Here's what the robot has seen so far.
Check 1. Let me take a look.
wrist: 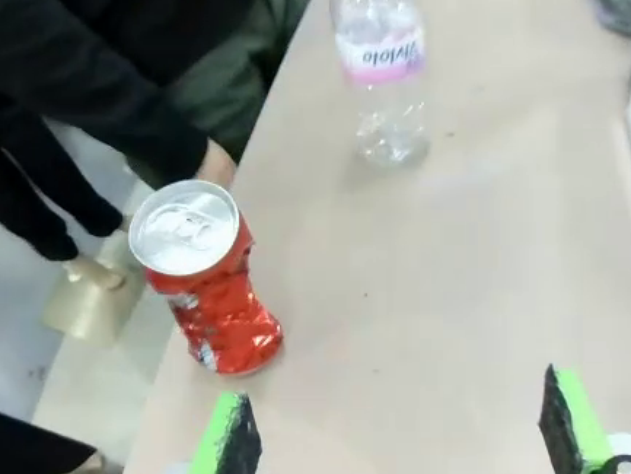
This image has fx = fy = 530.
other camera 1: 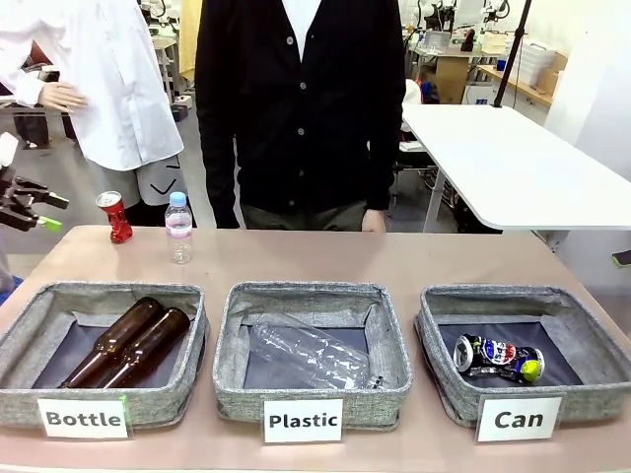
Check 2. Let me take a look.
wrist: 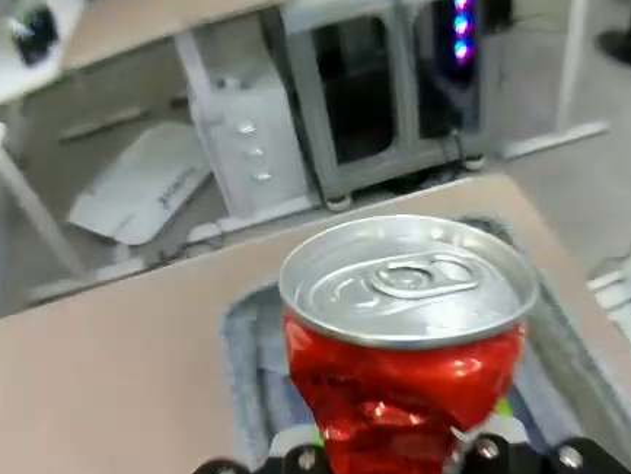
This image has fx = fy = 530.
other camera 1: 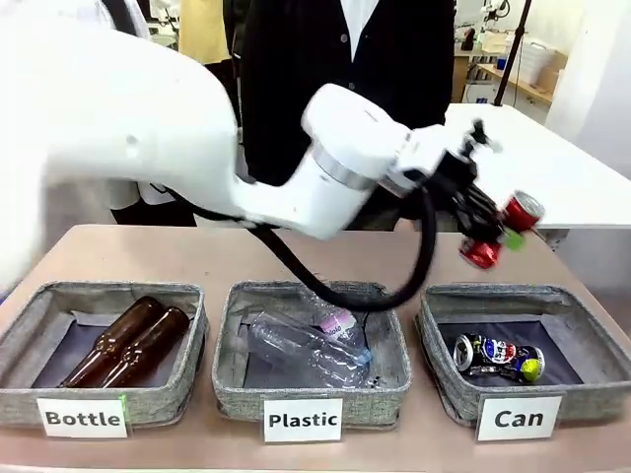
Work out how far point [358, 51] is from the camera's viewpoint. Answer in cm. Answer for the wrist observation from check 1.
~30.8 cm
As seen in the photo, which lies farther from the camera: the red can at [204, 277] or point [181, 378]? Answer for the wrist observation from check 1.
Point [181, 378]
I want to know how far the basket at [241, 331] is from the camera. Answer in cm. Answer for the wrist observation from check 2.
~36.4 cm
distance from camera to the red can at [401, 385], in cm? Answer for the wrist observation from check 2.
~9.5 cm
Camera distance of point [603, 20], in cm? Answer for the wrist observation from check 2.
~228.7 cm
